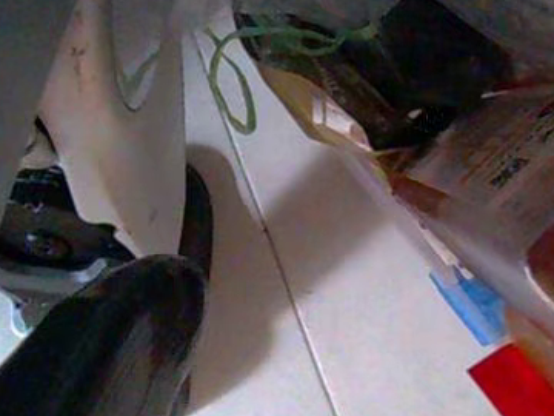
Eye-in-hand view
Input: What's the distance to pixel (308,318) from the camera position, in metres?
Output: The depth is 0.535 m.
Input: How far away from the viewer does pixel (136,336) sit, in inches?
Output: It's about 3.0 in away.
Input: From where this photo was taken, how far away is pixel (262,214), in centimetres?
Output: Close to 52.7 cm.
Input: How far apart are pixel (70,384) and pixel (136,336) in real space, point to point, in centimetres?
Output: The distance is about 1.2 cm.
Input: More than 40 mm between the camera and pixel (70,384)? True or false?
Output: True
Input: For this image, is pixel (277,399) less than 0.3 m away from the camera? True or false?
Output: False
